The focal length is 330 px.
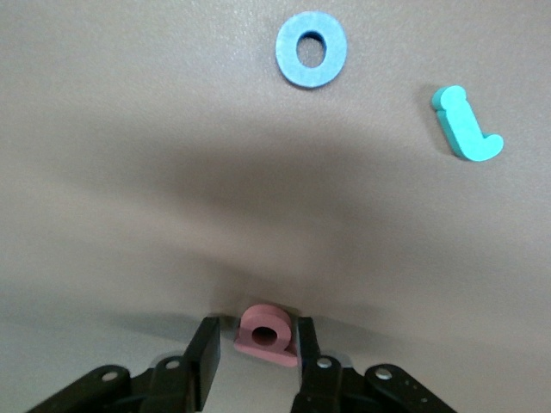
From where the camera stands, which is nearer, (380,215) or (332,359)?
(332,359)

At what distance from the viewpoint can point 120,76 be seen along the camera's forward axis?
0.124 metres

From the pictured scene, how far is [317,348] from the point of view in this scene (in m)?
0.129

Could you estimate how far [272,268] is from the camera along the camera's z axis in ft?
0.491

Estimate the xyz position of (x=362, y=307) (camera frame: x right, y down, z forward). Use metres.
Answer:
(0.039, 0.046, 0.157)

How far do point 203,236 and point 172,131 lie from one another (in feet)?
0.149

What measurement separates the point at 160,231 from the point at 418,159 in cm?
11.2

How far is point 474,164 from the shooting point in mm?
135

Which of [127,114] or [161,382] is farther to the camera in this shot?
[127,114]

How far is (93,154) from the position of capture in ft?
0.436

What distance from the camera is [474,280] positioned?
6.00 inches

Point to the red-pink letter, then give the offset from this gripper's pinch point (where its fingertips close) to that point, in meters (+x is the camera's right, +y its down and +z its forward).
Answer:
[265, 333], offset (0.004, -0.003, -0.003)

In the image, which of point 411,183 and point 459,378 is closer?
point 411,183

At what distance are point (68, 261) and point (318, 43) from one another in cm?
13.9

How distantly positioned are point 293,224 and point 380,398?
7.1 cm

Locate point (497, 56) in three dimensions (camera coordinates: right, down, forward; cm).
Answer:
(8.1, -5.7, 12.2)

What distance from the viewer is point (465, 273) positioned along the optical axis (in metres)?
0.151

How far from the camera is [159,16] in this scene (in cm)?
11.8
